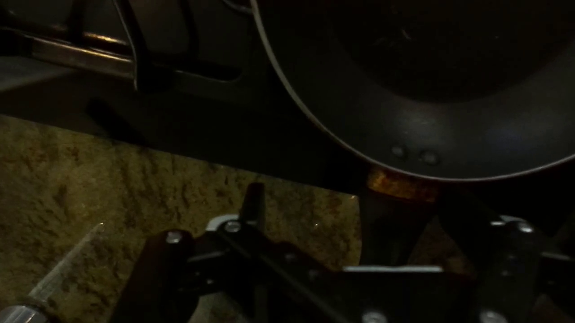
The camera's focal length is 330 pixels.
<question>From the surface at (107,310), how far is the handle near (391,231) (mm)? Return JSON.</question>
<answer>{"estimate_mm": 335}</answer>
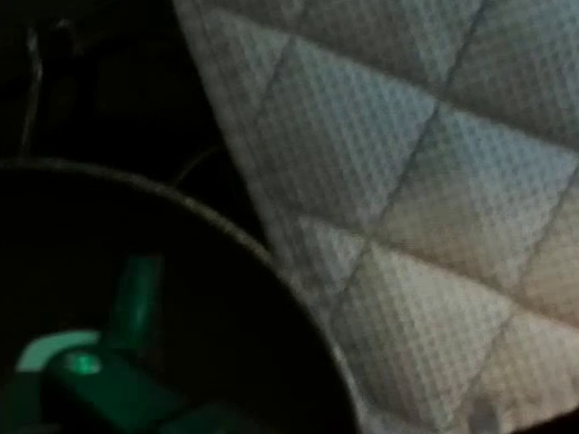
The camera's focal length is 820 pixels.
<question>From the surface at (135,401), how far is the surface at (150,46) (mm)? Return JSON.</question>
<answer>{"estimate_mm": 207}</answer>
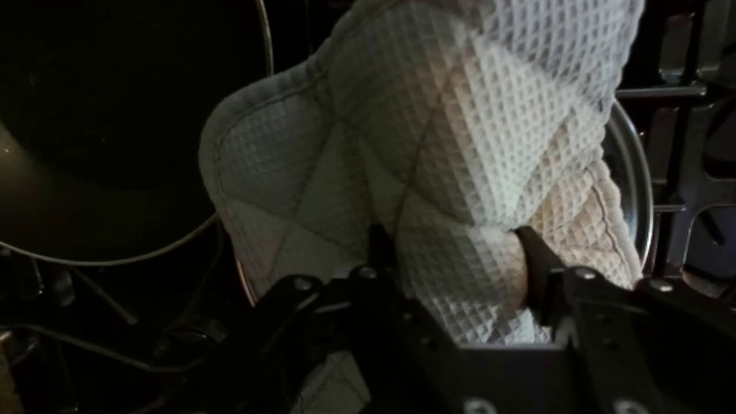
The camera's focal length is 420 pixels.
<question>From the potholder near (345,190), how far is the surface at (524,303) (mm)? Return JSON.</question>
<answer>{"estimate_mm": 73}</answer>
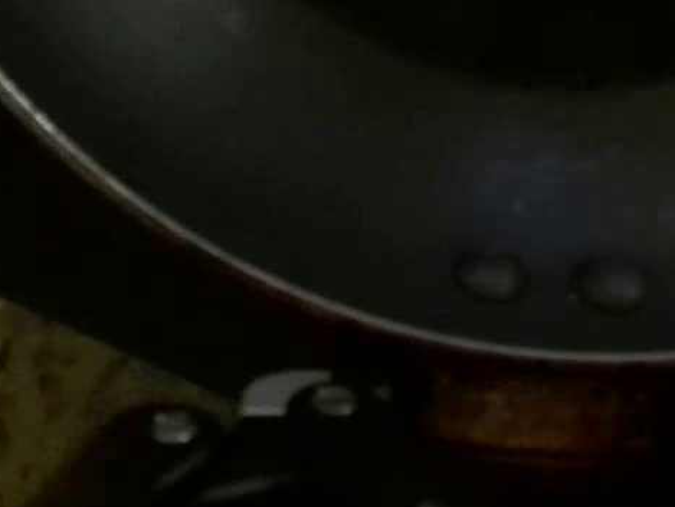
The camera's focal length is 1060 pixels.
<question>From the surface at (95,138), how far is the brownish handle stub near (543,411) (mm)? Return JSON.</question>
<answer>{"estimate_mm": 70}</answer>
